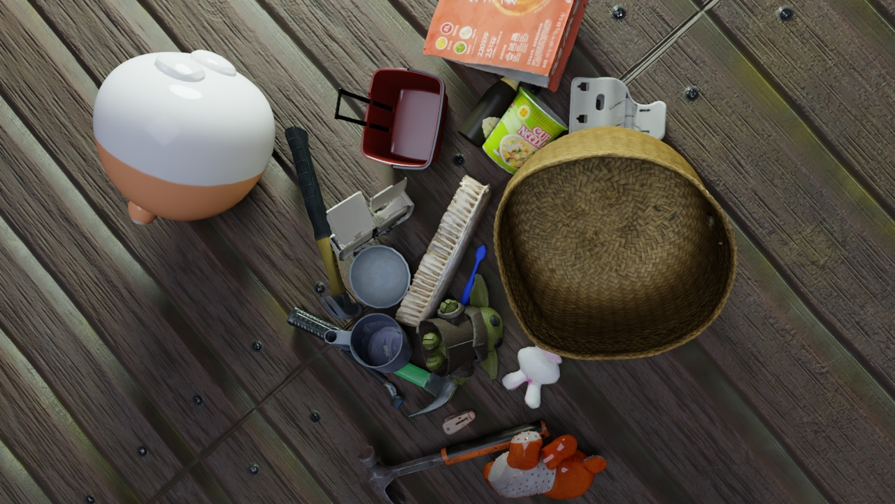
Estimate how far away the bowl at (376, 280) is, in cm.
108.4
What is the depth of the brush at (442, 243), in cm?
103.6
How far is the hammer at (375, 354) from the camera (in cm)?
109.6
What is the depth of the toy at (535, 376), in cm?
104.7
